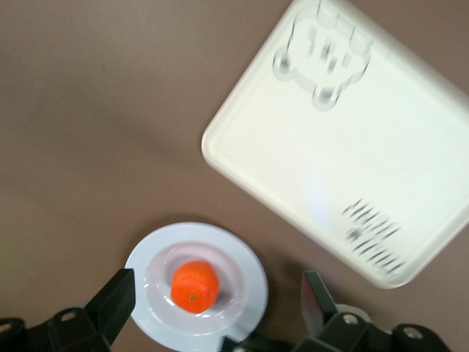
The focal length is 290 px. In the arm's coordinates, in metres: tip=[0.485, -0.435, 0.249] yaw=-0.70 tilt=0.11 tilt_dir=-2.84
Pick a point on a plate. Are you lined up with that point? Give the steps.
Plate: at (249, 272)
Spot straight below the gripper: (240, 188)
Gap right in the image ≈ 0.012 m
Gap up in the image ≈ -0.122 m
Image right, in the arm's axes = (cos(yaw), sin(yaw)) = (cos(-0.70), sin(-0.70)) = (0.765, -0.644)
Image up, in the arm's axes = (-sin(yaw), cos(yaw)) = (0.644, 0.765)
Move = gap right × image right + gap up × image up = 0.012 × (0.765, -0.644) + (-0.122) × (0.644, 0.765) = (-0.069, -0.101) m
New position = tip + move = (0.485, -0.435) + (-0.069, -0.101) = (0.416, -0.536) m
Length of the move = √((-0.069)² + (-0.101)²) = 0.122 m
Lined up (within 0.02 m)? 0.122 ≥ 0.02, so no
